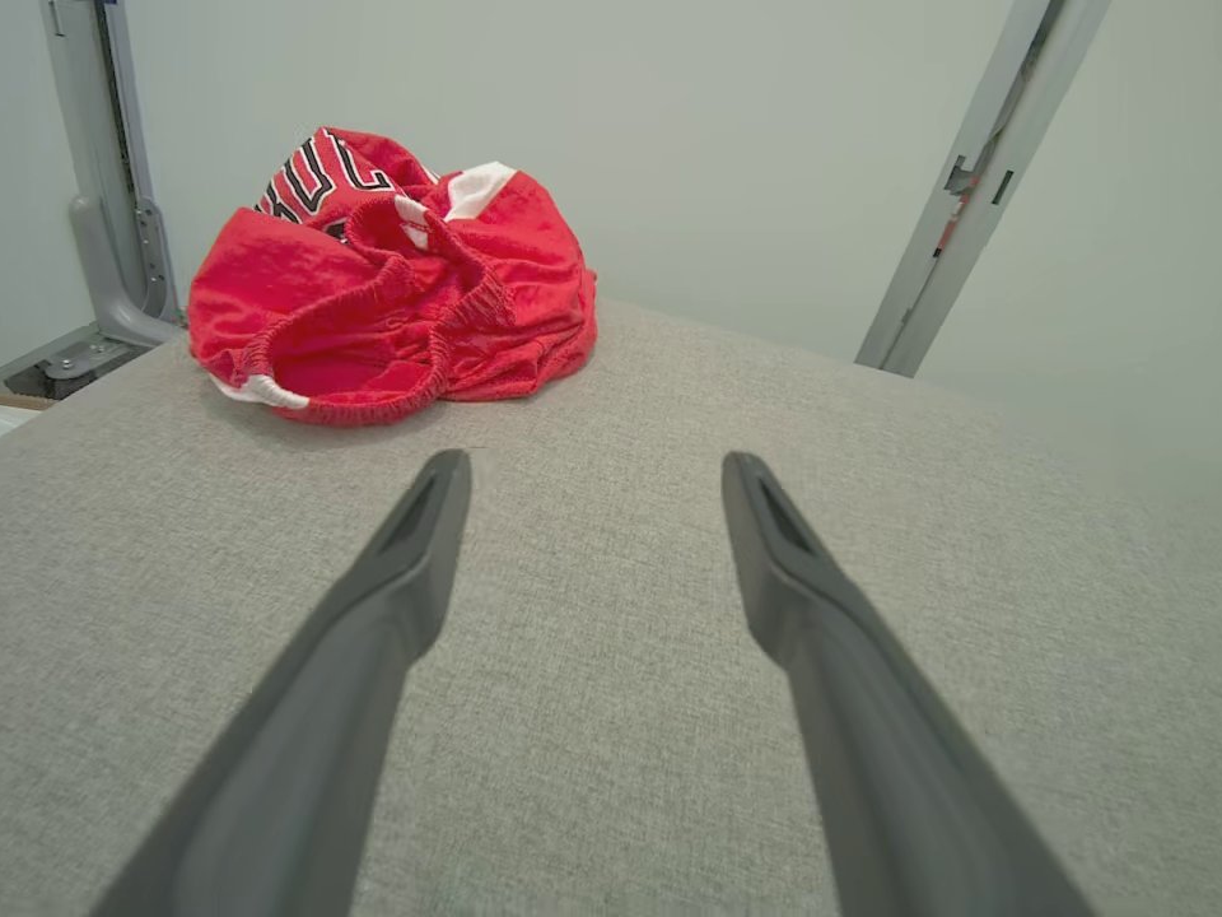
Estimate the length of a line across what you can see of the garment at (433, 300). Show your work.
Physical span ≈ 20.4 cm
Edge pixels: (212, 249), (596, 338)
Span in the image = sqrt((596 - 212)^2 + (338 - 249)^2) = 394 px
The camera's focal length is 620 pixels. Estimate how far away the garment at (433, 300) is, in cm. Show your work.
Distance = focal length * physical span / span in the image = 620 * 20.4 / 394 = 32.1 cm
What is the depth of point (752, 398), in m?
0.379
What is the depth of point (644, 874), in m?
0.169
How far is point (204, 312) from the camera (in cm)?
28.6
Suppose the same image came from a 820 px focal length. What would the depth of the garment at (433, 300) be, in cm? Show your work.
Distance = focal length * physical span / span in the image = 820 * 20.4 / 394 = 42.5 cm
